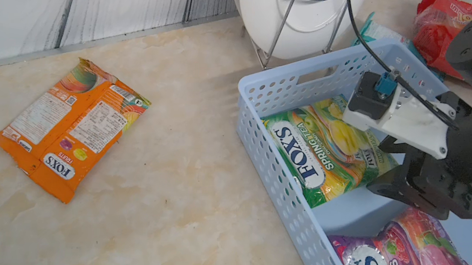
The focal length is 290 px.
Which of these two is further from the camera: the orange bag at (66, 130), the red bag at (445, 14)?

red bag

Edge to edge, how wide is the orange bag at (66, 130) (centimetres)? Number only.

15.6

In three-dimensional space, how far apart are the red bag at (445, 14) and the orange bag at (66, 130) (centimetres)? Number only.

61.0

